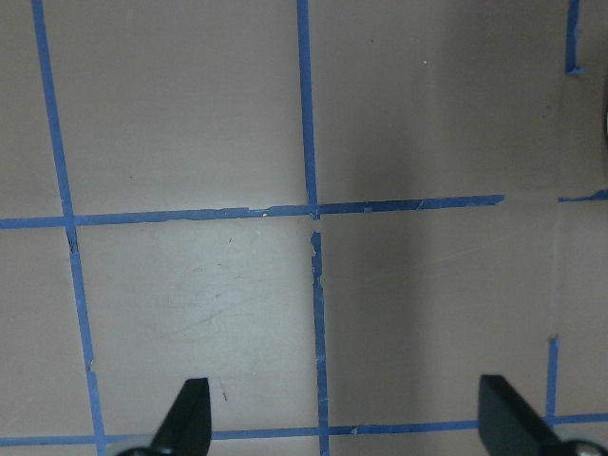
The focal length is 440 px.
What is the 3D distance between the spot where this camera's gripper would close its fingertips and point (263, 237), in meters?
0.280

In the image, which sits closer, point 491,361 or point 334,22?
point 334,22

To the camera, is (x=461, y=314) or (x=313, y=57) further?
(x=461, y=314)

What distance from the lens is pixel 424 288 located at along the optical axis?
1.444ft

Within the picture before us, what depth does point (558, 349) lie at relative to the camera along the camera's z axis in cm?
45.2

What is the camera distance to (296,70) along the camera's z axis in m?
0.402

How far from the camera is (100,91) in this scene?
0.406 meters

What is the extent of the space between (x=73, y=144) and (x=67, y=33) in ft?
0.324

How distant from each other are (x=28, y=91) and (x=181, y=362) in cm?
29.8

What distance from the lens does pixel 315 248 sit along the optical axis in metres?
0.433

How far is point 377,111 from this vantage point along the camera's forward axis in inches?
16.10

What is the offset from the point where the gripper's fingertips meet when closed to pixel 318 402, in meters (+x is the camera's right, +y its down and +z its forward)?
(0.000, 0.124, 0.302)

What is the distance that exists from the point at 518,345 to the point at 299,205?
0.872 feet

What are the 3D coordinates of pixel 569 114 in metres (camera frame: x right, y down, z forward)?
(0.245, -0.107, 0.409)

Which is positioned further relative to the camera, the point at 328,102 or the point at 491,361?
the point at 491,361

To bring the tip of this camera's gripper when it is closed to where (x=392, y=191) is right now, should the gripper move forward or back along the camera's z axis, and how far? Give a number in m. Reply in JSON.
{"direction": "forward", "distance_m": 0.262}

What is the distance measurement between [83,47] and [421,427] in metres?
0.502

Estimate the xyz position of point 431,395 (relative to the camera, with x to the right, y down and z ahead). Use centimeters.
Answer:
(13.1, 17.4, 46.1)

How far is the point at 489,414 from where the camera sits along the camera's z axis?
13.6 cm

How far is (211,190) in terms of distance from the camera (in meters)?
0.422

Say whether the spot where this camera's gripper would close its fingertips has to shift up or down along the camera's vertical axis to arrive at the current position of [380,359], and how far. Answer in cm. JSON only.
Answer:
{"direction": "down", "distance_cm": 7.6}

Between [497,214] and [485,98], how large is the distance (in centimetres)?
11.0

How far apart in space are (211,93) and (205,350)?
0.253 metres

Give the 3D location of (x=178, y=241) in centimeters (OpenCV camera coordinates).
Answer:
(-12.6, 1.2, 43.1)

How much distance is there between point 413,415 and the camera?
465 mm
